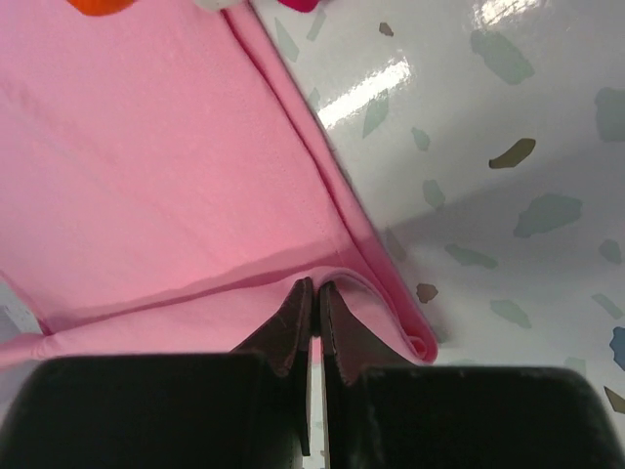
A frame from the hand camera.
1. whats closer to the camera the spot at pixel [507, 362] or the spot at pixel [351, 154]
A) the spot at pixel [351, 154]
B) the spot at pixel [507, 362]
B) the spot at pixel [507, 362]
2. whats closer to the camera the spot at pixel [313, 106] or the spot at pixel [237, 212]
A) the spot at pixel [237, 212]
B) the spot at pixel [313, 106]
B) the spot at pixel [313, 106]
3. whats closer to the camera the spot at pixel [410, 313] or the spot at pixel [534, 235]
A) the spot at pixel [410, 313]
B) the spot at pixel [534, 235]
B) the spot at pixel [534, 235]
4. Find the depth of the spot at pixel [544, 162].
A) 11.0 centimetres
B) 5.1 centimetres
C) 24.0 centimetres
A) 11.0 centimetres
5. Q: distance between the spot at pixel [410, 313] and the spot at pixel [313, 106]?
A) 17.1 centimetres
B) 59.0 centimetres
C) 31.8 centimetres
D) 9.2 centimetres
D) 9.2 centimetres
